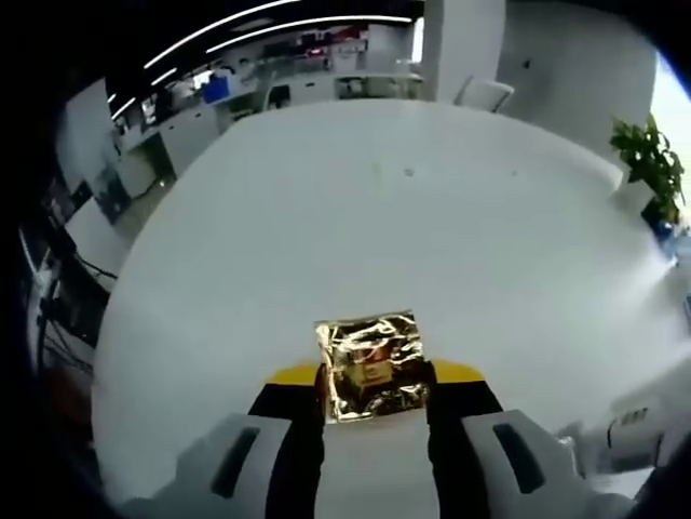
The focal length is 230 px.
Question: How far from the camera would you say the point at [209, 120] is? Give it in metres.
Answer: 1.469 metres

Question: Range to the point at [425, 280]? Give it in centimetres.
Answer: 20.3 centimetres

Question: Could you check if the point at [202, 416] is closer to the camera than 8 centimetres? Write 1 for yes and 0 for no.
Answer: 0

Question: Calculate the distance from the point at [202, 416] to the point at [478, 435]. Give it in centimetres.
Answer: 20.0 centimetres

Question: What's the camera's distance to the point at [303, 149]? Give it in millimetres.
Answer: 380 millimetres

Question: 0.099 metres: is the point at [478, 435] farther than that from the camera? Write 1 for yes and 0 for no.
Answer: 0

